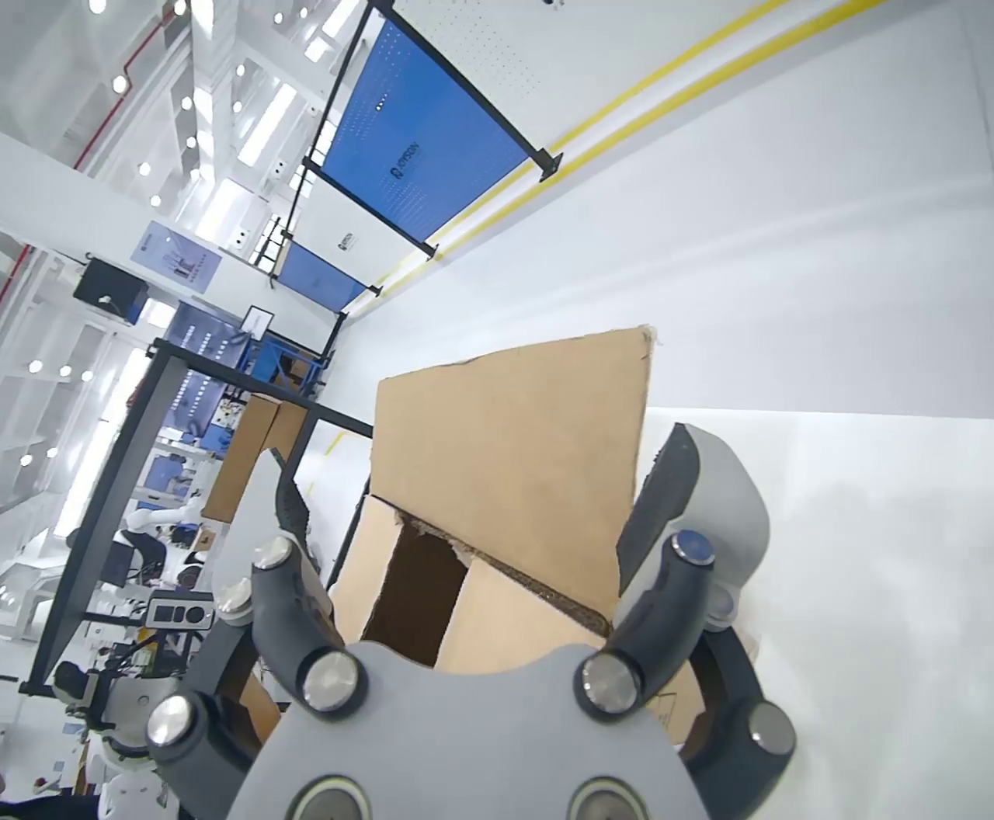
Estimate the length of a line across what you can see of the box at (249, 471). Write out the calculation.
True size ≈ 28.8 cm
Edge pixels: (227, 521), (280, 401)
Size in pixels = √((280 − 227)² + (521 − 401)²) = 131 px
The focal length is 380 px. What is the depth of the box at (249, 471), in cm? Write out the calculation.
Distance from the camera = focal length × true size ÷ size in pixels = 380 × 28.8 ÷ 131 = 83.5 cm
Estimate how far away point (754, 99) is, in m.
1.123
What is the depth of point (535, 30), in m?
1.466
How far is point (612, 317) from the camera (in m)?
1.287
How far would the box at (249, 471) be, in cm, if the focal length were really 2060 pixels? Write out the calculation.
Distance from the camera = focal length × true size ÷ size in pixels = 2060 × 28.8 ÷ 131 = 452.9 cm
